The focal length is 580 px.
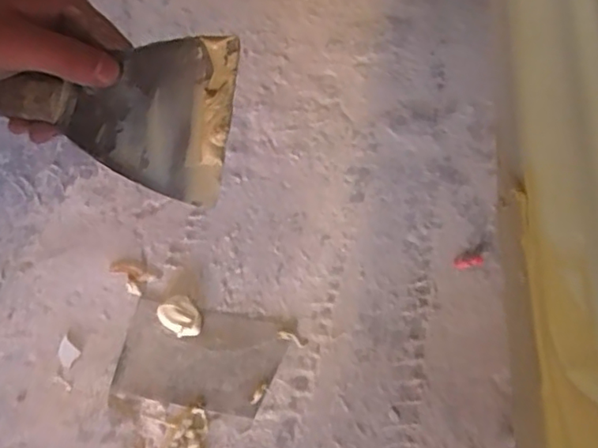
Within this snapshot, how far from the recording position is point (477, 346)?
48.5 centimetres

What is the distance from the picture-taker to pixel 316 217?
1.736 feet

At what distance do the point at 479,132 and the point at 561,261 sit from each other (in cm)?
42.9

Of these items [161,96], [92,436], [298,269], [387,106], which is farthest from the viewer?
[387,106]

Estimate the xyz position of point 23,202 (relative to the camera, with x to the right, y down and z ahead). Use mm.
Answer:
(-246, -21, 529)

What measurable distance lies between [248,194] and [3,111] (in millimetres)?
242

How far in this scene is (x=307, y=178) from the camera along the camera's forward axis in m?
0.55

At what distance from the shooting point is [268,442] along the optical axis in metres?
0.45

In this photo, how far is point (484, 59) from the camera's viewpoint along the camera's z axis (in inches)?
23.58

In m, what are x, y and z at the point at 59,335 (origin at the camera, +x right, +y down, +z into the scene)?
(-0.190, 0.087, 0.482)

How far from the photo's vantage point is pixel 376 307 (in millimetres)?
498

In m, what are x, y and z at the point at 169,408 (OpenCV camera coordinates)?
(-0.097, 0.137, 0.458)

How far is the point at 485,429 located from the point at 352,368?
4.33 inches

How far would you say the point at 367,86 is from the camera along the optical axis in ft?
1.96

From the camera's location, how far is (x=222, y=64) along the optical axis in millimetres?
322

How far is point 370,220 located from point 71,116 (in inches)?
11.11

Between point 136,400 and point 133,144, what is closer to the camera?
point 133,144

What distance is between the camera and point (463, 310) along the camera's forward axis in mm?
496

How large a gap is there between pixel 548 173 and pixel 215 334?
1.148 feet

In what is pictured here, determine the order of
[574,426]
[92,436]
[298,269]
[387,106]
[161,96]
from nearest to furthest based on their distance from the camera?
[574,426]
[161,96]
[92,436]
[298,269]
[387,106]

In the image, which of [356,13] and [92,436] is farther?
[356,13]

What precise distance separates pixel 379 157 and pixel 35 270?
321 mm

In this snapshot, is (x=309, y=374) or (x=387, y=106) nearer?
(x=309, y=374)
